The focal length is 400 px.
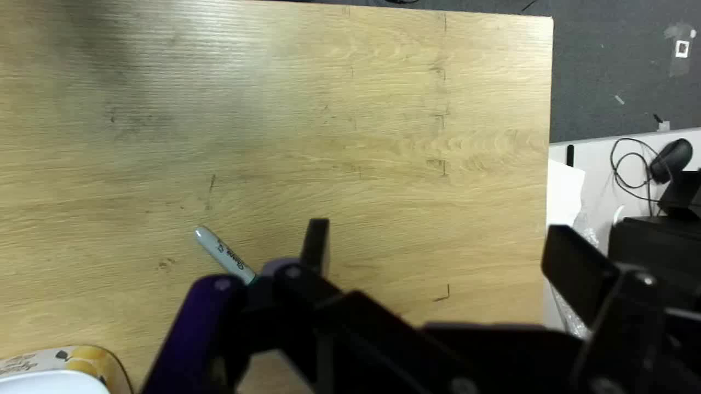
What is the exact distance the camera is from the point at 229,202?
18.48 inches

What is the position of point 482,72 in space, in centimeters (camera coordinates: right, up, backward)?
(17.5, 17.1, -54.6)

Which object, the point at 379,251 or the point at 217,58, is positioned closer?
the point at 217,58

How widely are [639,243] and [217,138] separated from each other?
1.160 meters

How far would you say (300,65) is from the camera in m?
0.473

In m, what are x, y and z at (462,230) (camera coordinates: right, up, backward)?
(0.156, -0.046, -0.572)

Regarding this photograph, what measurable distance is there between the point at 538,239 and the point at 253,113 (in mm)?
454

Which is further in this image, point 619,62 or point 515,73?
point 619,62

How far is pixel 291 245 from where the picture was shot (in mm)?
499

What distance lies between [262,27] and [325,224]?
380 millimetres

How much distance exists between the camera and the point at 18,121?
40.0cm

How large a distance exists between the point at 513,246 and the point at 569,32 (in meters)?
1.438

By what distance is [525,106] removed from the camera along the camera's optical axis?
0.575 meters

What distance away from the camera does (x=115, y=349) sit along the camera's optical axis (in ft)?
1.489

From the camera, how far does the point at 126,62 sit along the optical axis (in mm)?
420

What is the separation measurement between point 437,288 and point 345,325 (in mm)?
509

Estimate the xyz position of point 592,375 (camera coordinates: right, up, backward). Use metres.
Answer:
(0.042, -0.031, -0.071)

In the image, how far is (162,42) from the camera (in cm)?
42.7

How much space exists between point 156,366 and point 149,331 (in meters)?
0.444

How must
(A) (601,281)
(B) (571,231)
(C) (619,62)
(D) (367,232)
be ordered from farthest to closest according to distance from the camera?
(C) (619,62), (D) (367,232), (B) (571,231), (A) (601,281)

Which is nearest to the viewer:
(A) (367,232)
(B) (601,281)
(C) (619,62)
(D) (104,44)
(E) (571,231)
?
(B) (601,281)

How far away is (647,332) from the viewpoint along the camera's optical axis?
86 millimetres

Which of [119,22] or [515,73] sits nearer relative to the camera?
[119,22]
